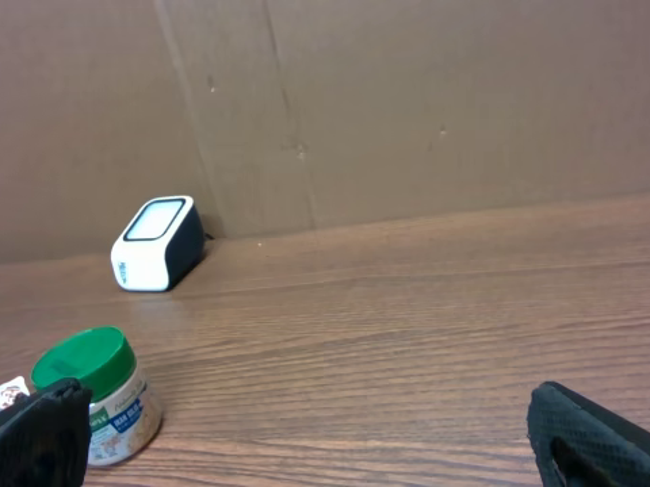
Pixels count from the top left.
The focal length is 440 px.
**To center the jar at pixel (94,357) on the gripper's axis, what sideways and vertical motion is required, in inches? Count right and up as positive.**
[-6.4, -5.3]

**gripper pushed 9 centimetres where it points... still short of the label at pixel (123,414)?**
Yes.

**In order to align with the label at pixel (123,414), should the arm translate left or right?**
left

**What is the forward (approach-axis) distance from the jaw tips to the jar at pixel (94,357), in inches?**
7.0

